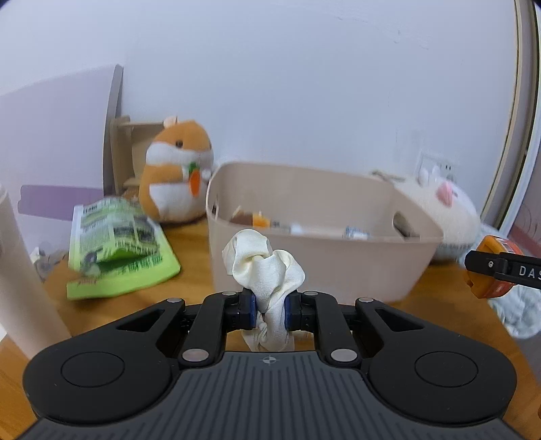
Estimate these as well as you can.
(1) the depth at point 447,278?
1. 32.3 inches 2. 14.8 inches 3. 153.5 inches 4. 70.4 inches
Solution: 2.
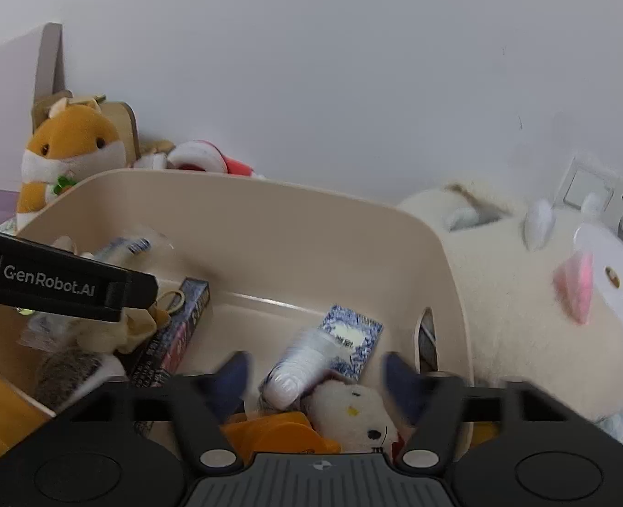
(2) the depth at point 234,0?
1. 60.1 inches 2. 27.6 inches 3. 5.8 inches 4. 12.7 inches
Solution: 4.
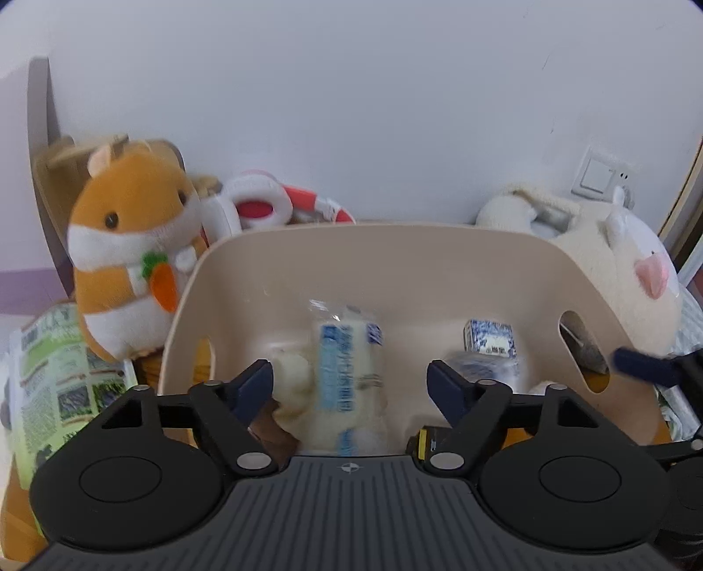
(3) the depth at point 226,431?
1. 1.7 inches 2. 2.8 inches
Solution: 2.
